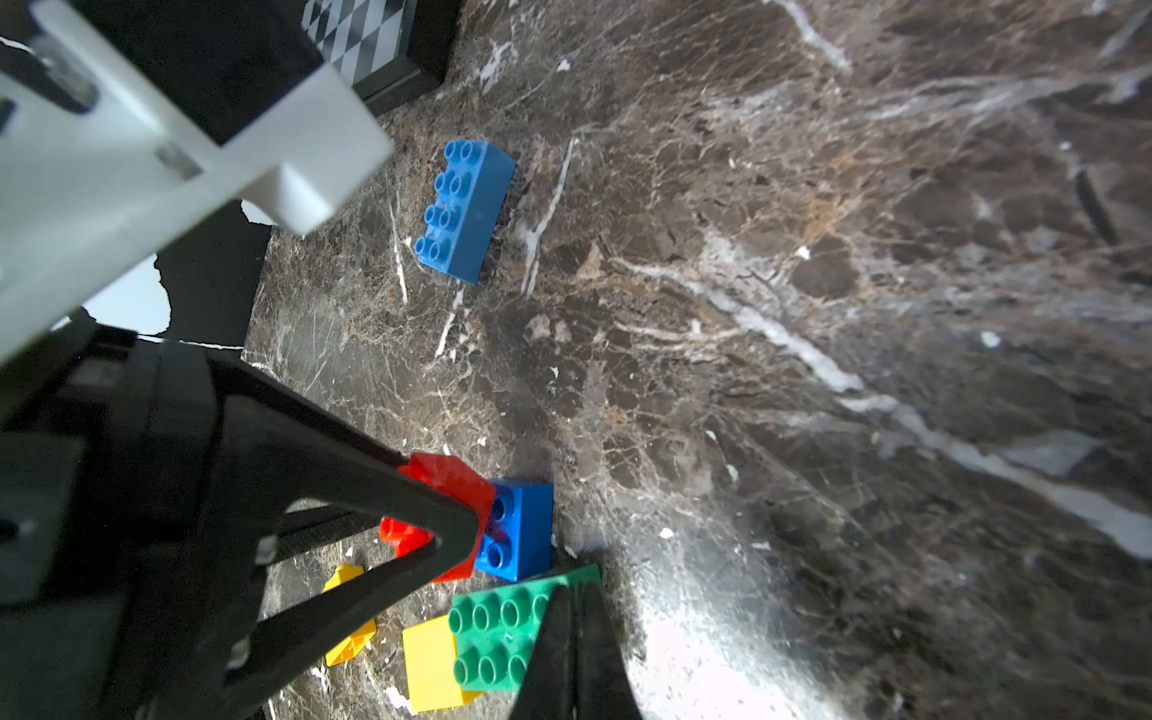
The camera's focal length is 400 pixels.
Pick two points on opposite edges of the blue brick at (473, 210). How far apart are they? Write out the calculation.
True size ≈ 3.5 cm
Opposite edges: (437, 199), (497, 218)
Size in pixels = sqrt((497 - 437)^2 + (218 - 199)^2) = 63 px
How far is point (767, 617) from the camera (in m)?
0.113
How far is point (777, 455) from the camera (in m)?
0.118
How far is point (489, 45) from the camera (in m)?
0.244
